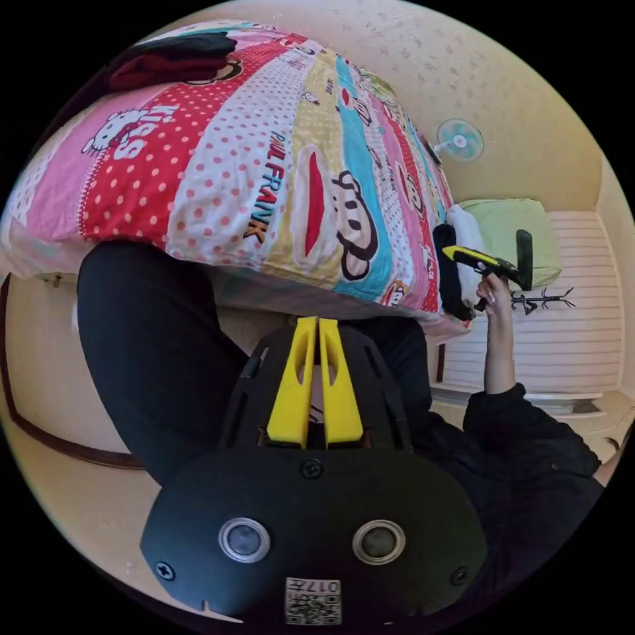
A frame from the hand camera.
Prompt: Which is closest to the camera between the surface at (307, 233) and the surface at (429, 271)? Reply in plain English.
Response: The surface at (307, 233) is closer to the camera.

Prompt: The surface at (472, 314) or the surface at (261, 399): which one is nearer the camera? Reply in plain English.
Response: The surface at (261, 399) is closer.

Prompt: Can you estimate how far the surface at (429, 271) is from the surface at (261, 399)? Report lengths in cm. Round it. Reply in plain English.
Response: 53 cm or so.

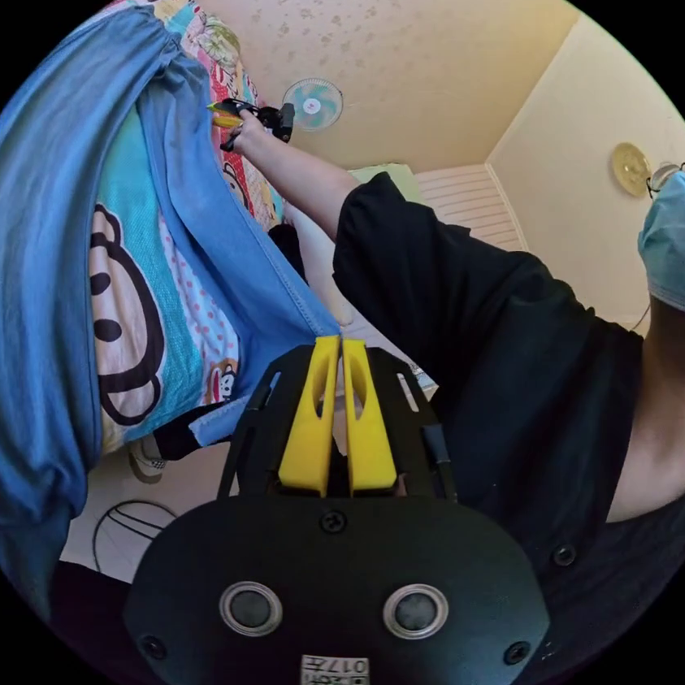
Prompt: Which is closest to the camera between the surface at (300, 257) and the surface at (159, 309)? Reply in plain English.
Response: The surface at (159, 309) is closer to the camera.

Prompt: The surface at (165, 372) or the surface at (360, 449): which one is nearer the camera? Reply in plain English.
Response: The surface at (360, 449) is closer.

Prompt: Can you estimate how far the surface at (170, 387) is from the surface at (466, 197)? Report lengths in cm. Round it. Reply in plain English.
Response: 329 cm or so.

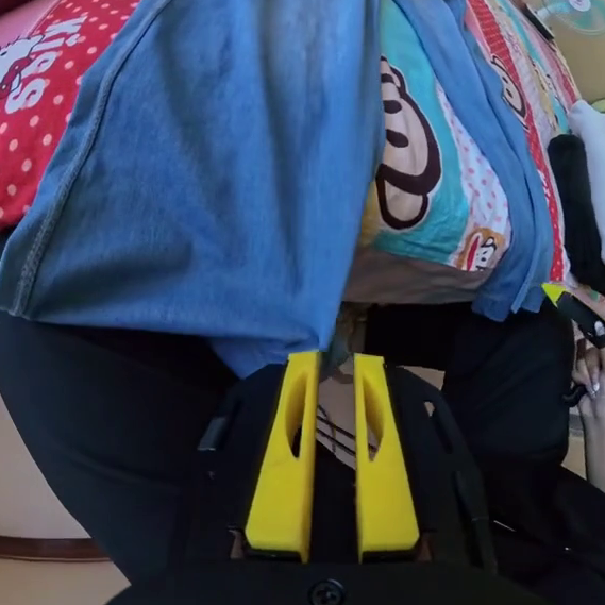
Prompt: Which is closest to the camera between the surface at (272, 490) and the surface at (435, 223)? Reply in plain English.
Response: The surface at (272, 490) is closer to the camera.

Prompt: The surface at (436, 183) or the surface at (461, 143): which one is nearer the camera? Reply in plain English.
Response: The surface at (436, 183) is closer.

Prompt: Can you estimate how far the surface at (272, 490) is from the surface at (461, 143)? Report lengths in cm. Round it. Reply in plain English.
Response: 38 cm or so.

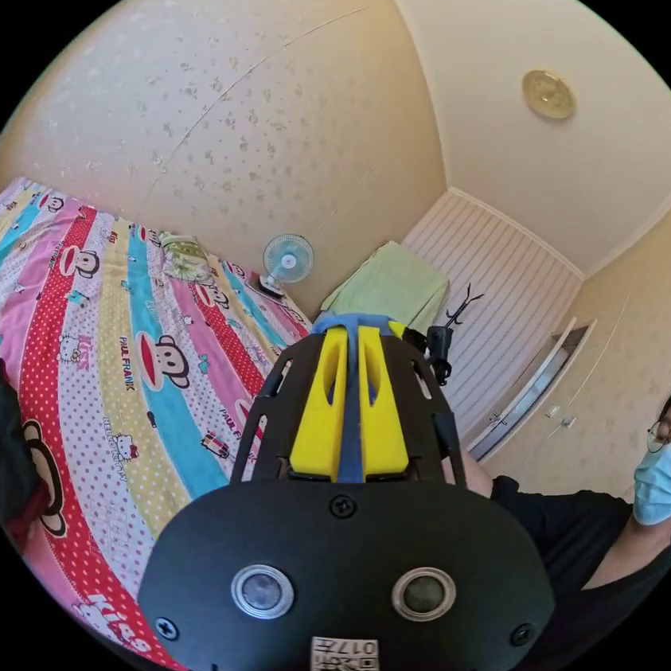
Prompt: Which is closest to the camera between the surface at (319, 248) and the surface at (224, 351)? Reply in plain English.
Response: The surface at (224, 351) is closer to the camera.

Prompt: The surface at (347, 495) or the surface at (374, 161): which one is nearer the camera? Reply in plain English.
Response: The surface at (347, 495) is closer.

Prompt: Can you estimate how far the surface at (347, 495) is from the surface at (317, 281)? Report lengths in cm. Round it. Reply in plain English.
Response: 231 cm or so.

